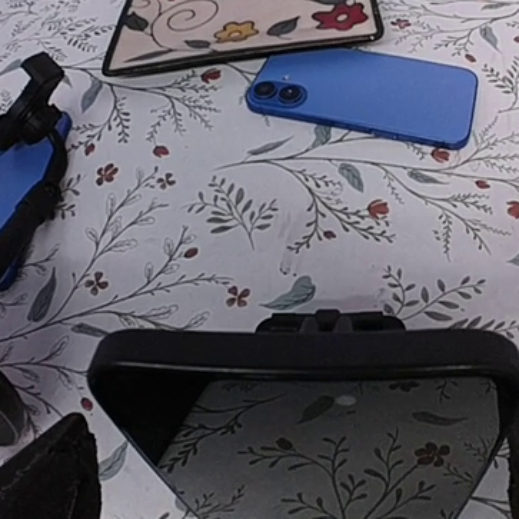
- the blue phone seen at <391, 96> depth from viewpoint: 11.8 in.
- the blue phone seen at <391, 96> measured length: 5.7 in.
